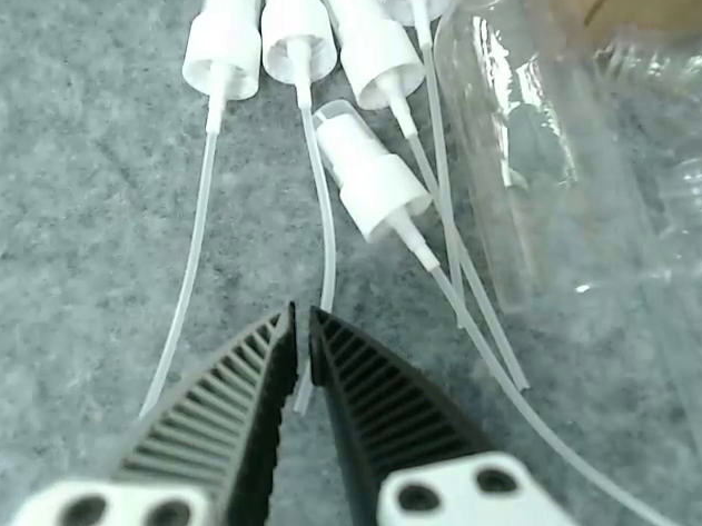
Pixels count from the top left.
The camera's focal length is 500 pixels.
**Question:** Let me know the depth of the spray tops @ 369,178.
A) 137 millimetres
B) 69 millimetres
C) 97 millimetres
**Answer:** A) 137 millimetres

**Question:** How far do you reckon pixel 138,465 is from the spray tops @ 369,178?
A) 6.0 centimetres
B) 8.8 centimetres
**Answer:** B) 8.8 centimetres

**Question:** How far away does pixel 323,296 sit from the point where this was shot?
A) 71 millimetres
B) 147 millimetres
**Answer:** B) 147 millimetres

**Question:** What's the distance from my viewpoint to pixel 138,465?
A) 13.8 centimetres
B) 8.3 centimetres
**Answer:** B) 8.3 centimetres

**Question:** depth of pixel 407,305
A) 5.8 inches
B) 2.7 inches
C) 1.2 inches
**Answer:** A) 5.8 inches

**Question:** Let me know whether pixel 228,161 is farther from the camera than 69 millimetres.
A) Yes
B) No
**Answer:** A) Yes

